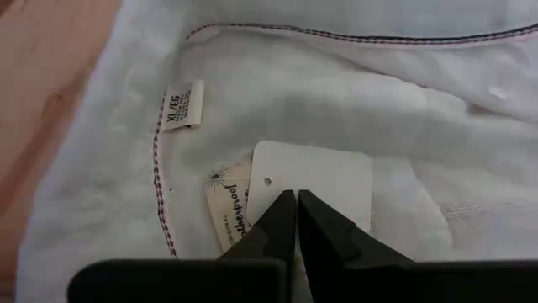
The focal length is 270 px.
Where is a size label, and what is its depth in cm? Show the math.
Pixel: (183, 104)
Edges: (163, 106), (203, 106)
Apparent span = 203 − 163 = 40 px
Physical span ≈ 1.7 cm
Depth = focal length × physical span / apparent span = 270 × 1.7 / 40 = 11.5 cm
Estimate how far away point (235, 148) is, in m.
0.112
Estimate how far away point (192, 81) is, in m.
0.117
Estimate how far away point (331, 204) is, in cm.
10.7
